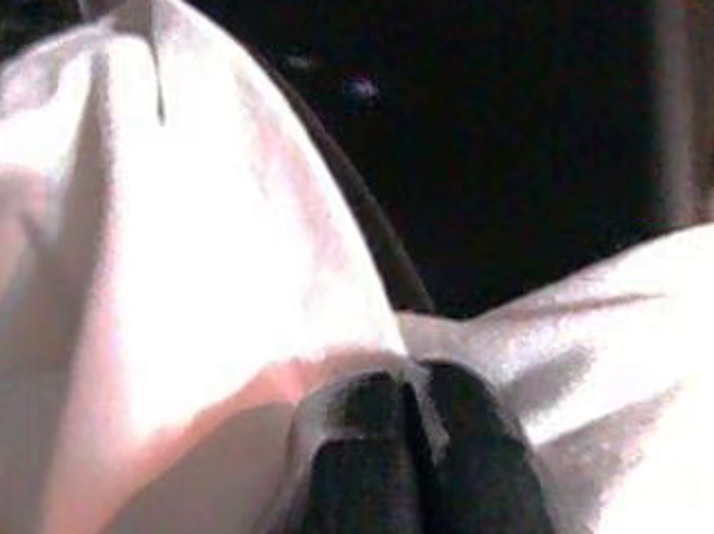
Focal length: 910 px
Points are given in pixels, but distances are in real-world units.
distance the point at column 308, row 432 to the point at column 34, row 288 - 64 millimetres.
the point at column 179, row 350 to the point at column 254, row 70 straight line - 44 millimetres.
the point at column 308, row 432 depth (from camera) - 82 millimetres.
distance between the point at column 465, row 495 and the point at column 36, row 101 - 97 millimetres.
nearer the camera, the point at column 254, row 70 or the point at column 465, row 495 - The point at column 465, row 495.
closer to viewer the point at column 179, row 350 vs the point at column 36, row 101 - The point at column 179, row 350.
